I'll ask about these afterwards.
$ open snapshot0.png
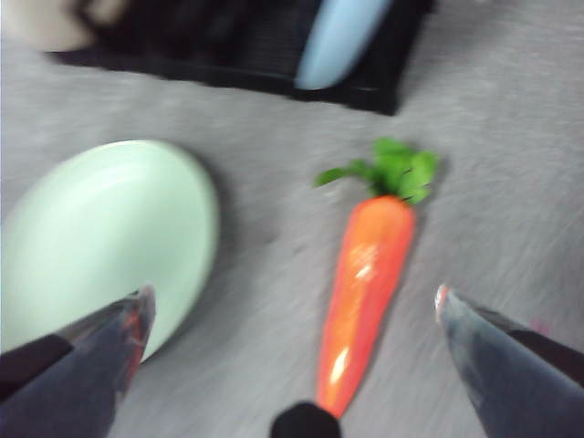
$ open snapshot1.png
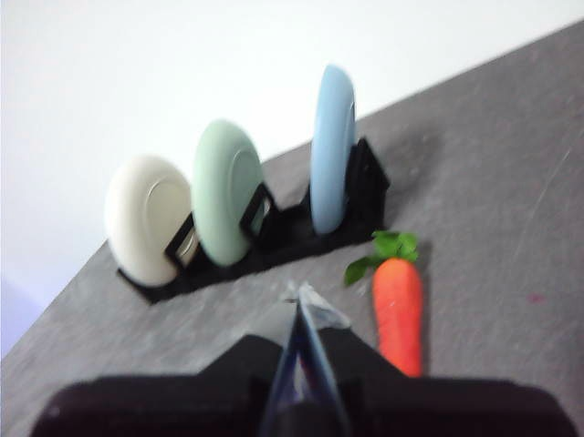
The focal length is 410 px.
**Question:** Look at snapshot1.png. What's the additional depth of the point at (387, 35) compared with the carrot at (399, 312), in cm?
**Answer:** 36.1 centimetres

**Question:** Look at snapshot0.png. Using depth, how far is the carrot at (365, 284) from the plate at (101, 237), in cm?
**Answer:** 23.4 centimetres

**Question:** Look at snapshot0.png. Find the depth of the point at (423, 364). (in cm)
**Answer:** 25.1 centimetres

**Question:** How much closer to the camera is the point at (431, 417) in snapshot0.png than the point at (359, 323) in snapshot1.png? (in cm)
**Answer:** 15.5 centimetres

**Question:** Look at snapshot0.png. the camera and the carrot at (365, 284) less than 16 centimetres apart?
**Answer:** no

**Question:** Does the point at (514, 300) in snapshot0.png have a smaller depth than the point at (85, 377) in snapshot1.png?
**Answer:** yes

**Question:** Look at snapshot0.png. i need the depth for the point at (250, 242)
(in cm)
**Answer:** 31.5 centimetres

